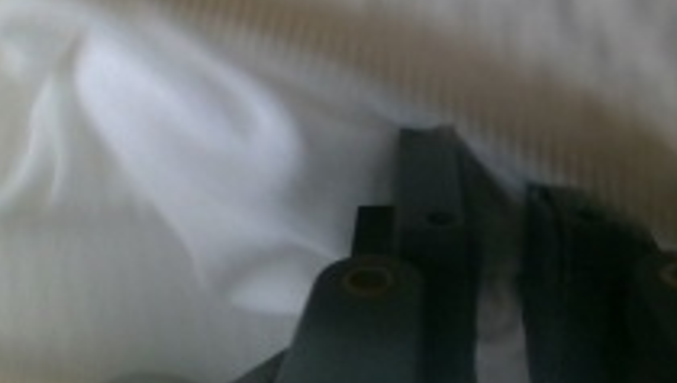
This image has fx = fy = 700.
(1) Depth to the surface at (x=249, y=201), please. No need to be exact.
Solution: 12 centimetres
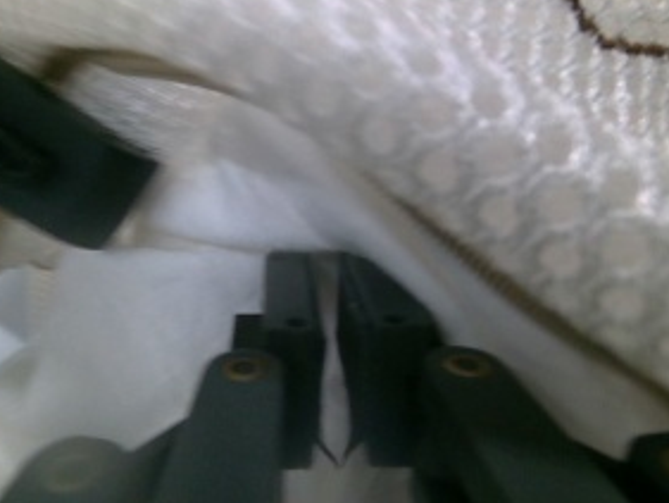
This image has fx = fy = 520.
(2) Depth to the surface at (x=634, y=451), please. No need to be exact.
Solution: 6 centimetres
